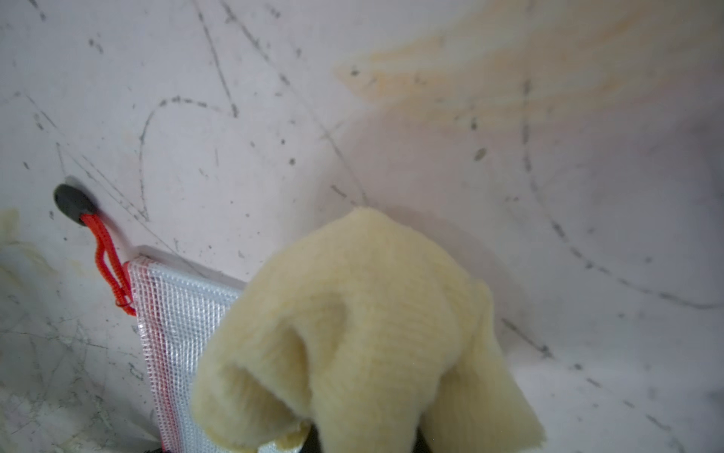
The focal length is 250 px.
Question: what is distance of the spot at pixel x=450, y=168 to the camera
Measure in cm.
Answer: 8 cm

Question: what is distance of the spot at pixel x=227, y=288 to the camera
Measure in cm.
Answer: 12 cm

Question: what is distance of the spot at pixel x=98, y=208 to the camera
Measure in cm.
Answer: 13 cm

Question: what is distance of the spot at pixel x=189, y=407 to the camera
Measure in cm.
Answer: 16 cm

